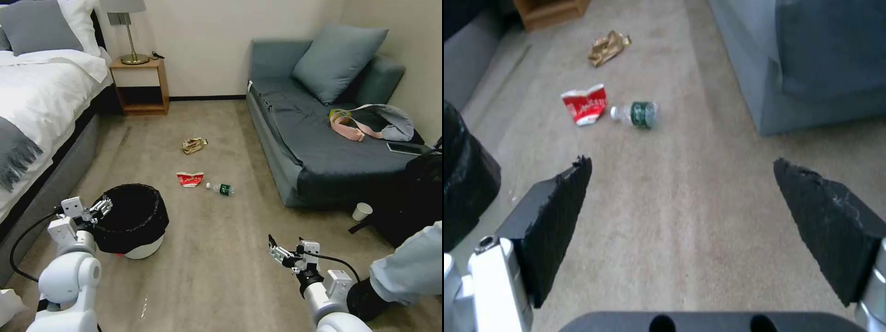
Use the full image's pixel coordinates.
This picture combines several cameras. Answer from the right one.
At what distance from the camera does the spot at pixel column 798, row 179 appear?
Maybe 10.3 centimetres.
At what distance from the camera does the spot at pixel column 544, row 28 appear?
Maybe 151.4 centimetres.
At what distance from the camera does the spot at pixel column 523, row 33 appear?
Maybe 153.8 centimetres.
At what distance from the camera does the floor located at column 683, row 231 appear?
Maybe 49.9 centimetres.
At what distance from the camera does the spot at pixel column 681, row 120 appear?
Maybe 70.7 centimetres.
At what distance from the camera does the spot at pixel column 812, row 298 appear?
Maybe 38.3 centimetres.
